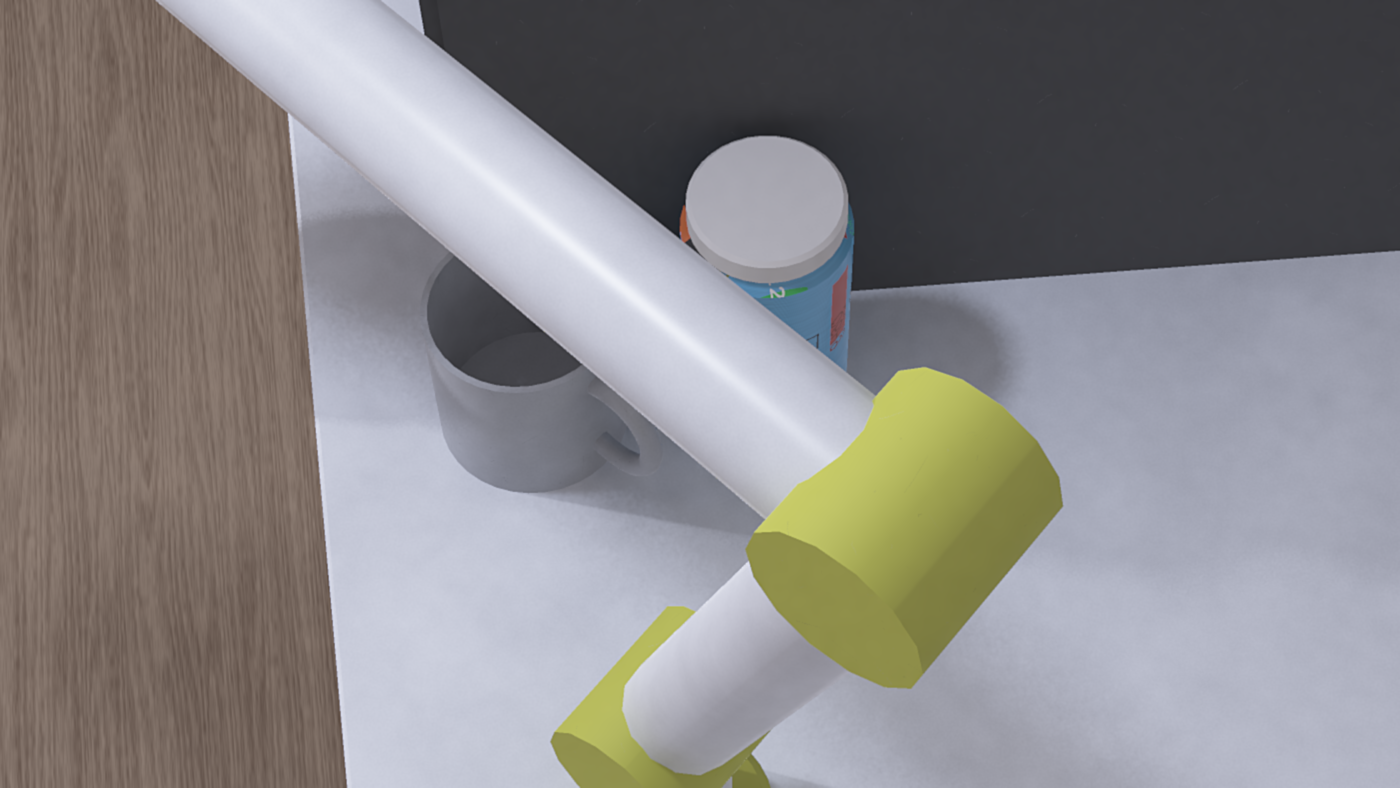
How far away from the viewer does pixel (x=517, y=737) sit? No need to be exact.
Around 114cm.
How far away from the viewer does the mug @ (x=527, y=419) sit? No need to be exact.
Around 115cm.
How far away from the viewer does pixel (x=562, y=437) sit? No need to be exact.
Around 117cm.
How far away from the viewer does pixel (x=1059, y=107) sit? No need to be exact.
Around 115cm.
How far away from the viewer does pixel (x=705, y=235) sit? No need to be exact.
Around 110cm.
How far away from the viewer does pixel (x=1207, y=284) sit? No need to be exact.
Around 126cm.
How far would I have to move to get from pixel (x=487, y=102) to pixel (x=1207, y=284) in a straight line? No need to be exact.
52cm
